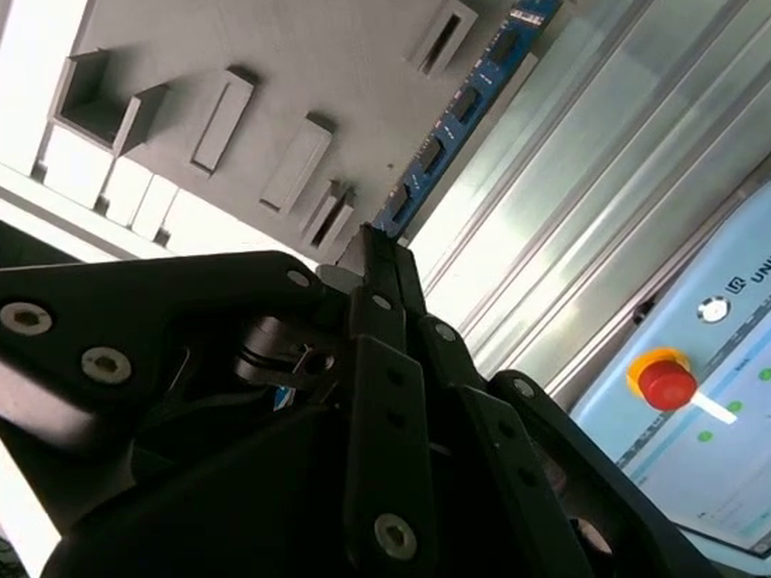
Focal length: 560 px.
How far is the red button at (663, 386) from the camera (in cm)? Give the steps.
Actual size ≈ 2.7 cm
Edge pixels: (644, 396), (689, 374)
Apparent size = √((689 - 644)² + (396 - 374)²) = 50 px
Distance from the camera = focal length × actual size / apparent size = 560 × 2.7 / 50 = 30.2 cm
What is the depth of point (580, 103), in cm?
29.8
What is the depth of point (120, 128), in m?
0.270
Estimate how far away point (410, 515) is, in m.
0.070
